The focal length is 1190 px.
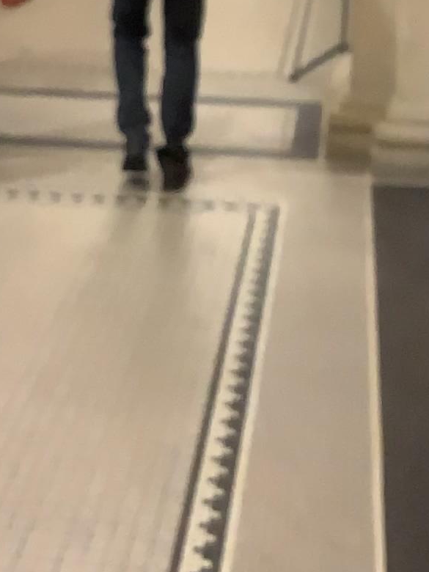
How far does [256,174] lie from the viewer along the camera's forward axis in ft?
14.8

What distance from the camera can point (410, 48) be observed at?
14.6 ft

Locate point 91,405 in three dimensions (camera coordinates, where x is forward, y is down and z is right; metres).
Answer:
(2.99, 0.29, -0.30)

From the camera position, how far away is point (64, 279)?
364 centimetres

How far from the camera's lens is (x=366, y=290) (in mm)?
3619

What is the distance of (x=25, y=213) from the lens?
4.11m

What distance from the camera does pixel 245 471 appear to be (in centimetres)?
276

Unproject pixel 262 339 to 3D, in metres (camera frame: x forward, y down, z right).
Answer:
(3.33, 0.15, 0.13)

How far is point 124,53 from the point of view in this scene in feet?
14.0

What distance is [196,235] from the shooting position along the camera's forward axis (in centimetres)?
397

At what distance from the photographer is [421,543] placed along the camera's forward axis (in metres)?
2.53
